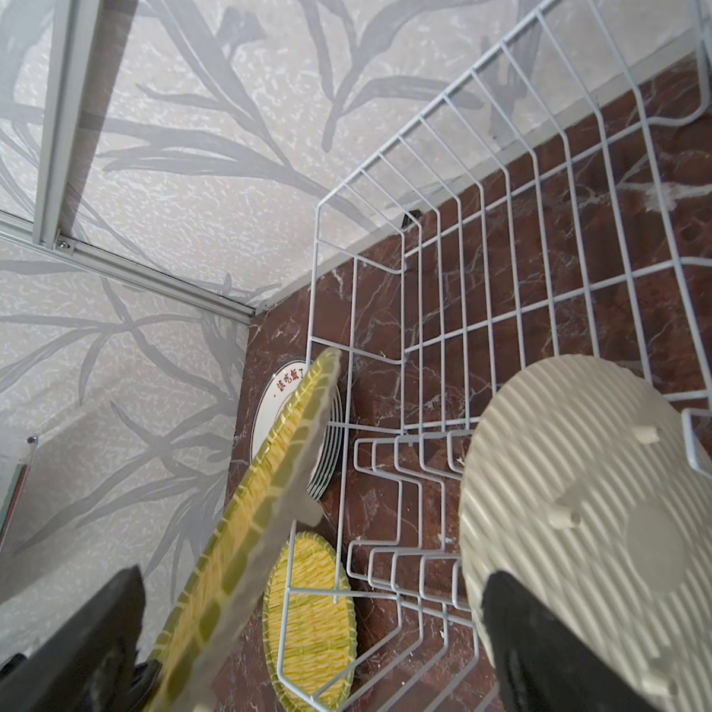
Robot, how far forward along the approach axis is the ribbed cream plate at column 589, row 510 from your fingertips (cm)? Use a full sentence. Measured along the approach axis, the fingertips are short of the ribbed cream plate at column 589, row 510 by 6.9 cm.
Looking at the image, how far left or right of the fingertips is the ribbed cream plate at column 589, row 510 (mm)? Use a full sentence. The horizontal offset in the image from the tool tip to the ribbed cream plate at column 589, row 510 is 124 mm right.
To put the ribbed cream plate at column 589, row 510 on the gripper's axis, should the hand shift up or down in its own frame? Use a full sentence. For pointing at the ribbed cream plate at column 589, row 510, the required vertical shift in the gripper's frame is down.
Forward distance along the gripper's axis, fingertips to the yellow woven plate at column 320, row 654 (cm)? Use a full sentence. Looking down the gripper's axis, the fingertips are behind the yellow woven plate at column 320, row 654 by 19.9 cm.
